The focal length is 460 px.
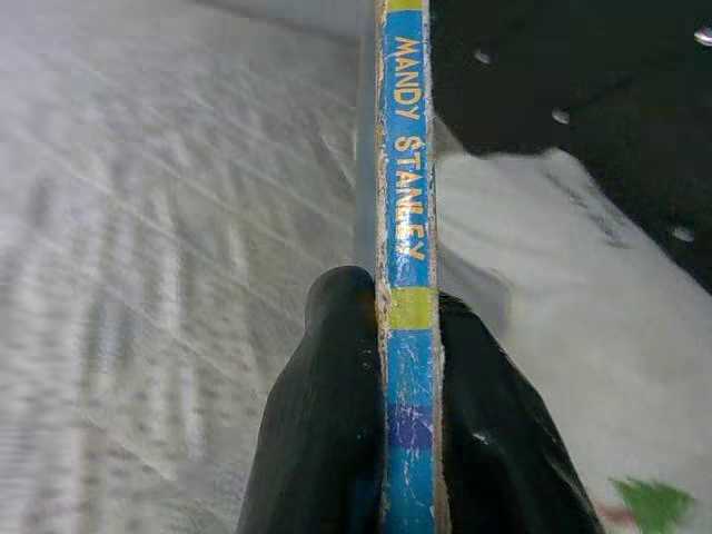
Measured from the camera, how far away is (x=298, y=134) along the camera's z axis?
2.559 ft

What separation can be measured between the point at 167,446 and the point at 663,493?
37.4 centimetres

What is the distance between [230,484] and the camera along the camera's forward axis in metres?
0.342

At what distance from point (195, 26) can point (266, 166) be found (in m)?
0.519

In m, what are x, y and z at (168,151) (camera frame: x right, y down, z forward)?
(-0.264, -0.156, 0.614)

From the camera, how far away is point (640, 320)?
1.348 feet

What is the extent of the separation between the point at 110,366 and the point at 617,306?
456 millimetres

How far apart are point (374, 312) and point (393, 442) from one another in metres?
0.022

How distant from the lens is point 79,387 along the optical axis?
0.353 m

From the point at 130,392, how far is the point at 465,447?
1.233 feet

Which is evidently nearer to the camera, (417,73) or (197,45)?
(417,73)

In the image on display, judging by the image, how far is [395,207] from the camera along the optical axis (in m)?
0.075

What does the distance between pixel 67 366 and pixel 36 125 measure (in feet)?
1.207

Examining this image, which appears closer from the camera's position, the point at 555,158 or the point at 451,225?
the point at 451,225

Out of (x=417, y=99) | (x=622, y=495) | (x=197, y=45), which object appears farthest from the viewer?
(x=197, y=45)

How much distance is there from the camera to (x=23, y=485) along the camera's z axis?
0.298 metres

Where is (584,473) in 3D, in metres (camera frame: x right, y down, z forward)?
(0.174, 0.162, 0.349)

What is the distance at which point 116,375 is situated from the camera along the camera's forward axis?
14.59 inches

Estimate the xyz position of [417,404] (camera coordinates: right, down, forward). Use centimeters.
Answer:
(0.8, 1.9, 6.3)

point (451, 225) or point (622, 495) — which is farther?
point (451, 225)

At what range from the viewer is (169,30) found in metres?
0.907

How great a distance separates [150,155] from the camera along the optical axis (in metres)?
0.594

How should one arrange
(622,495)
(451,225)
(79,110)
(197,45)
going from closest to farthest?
(622,495)
(451,225)
(79,110)
(197,45)
